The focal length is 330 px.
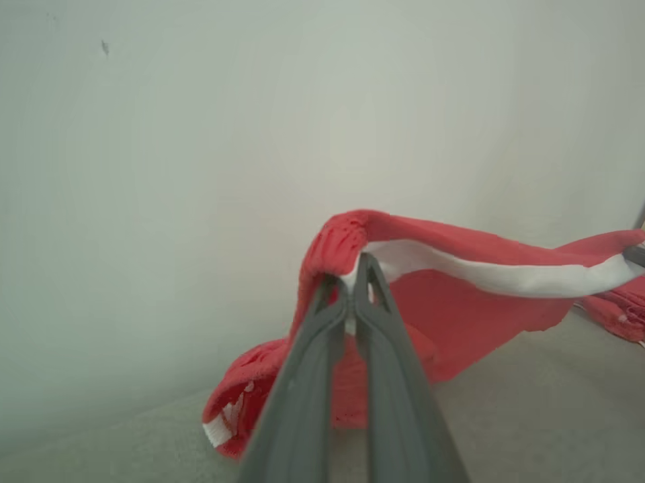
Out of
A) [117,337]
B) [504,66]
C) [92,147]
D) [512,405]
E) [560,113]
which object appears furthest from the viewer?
[560,113]

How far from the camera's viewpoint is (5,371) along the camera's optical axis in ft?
1.003

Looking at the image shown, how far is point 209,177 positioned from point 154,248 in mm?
86

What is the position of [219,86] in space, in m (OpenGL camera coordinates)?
(-0.091, 0.137, -0.293)

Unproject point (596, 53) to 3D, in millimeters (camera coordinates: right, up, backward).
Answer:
(485, 335, -522)

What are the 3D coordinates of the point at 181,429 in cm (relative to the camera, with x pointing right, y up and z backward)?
(-9.2, -12.4, -22.2)

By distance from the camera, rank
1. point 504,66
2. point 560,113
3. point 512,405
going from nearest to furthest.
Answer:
point 512,405
point 504,66
point 560,113

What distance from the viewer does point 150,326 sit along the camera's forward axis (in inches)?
13.94

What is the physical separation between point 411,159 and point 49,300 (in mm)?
413

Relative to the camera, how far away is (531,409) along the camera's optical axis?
0.242 metres

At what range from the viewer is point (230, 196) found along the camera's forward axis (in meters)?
0.338

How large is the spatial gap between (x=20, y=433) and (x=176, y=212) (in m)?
0.274

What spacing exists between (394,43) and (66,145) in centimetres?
32.6

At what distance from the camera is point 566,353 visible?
0.307 meters

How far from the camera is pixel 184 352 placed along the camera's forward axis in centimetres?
38.5

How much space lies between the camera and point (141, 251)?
320 millimetres

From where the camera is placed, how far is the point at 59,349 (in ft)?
1.056

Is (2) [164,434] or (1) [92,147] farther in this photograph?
(1) [92,147]

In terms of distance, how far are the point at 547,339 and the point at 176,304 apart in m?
0.393

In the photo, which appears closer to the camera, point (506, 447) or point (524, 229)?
point (506, 447)

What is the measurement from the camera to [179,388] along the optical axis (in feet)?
1.316

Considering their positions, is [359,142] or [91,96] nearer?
[91,96]

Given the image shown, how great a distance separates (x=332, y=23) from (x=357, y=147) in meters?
0.128
